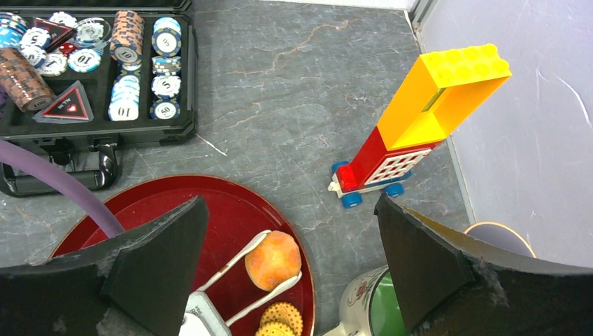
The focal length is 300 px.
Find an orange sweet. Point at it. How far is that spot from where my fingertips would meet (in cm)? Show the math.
Where the fingertips would meet: at (291, 203), depth ≈ 15.0 cm
Orange sweet: at (273, 260), depth ≈ 33.2 cm
Forward = object depth − fingertip depth = 33.2 − 15.0 = 18.2 cm
Right of the fingertips ≈ -2.3 cm
Down from the fingertips ≈ 8.4 cm
Total distance = √(forward² + right² + down²) = √(18.2² + (-2.3)² + 8.4²) = 20.2 cm
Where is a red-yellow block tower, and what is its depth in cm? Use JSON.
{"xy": [456, 76], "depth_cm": 21.5}
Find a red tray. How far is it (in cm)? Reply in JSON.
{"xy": [243, 215], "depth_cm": 39.5}
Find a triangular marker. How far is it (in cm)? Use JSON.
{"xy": [68, 110], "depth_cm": 37.9}
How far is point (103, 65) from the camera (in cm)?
40.8
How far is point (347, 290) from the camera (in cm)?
35.9
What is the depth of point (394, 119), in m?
0.28
